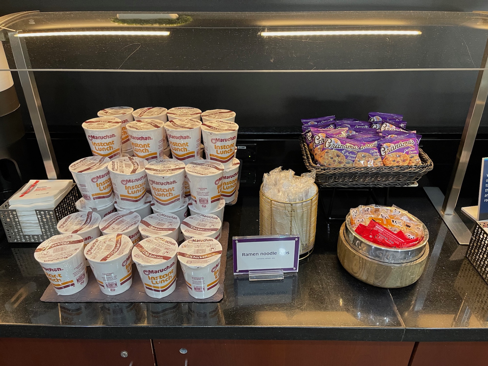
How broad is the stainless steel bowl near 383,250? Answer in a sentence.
It's about 0.147 meters across.
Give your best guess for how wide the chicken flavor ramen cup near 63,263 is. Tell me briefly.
Close to 0.082 meters.
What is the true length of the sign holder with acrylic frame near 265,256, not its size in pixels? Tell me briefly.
0.131 meters end to end.
